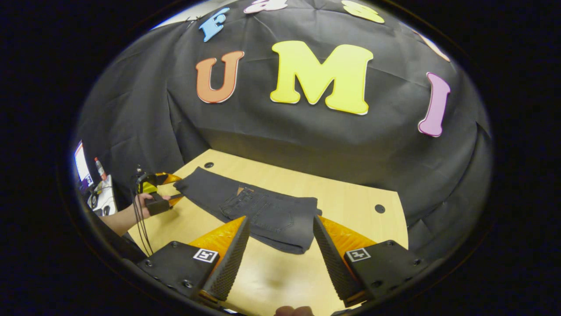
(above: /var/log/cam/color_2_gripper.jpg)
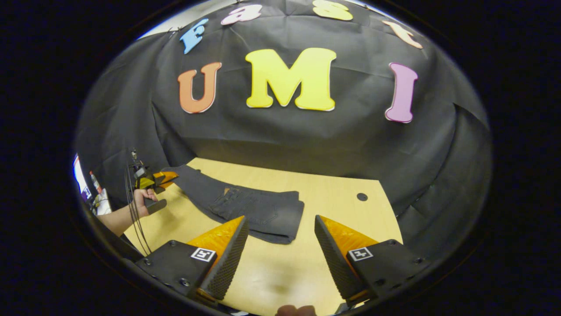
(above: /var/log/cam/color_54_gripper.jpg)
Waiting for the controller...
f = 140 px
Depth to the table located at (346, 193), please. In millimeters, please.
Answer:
576
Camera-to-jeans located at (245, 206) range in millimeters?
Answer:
476
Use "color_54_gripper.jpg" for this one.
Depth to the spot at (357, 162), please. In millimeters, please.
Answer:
594
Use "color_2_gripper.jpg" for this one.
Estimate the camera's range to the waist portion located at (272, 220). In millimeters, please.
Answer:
412
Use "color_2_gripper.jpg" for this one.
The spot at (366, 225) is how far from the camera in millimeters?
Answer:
402
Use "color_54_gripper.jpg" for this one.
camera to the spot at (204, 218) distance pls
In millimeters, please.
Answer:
435
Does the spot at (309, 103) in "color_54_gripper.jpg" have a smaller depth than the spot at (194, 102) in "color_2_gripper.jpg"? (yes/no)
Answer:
yes
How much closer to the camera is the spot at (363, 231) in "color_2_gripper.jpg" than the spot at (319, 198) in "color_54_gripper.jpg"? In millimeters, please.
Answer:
181
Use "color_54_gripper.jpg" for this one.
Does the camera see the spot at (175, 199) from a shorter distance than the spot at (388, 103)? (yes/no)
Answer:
no
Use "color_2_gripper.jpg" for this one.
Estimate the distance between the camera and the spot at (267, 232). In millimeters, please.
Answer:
373
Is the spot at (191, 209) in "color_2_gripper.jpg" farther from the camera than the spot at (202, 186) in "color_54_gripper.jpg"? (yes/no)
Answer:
no
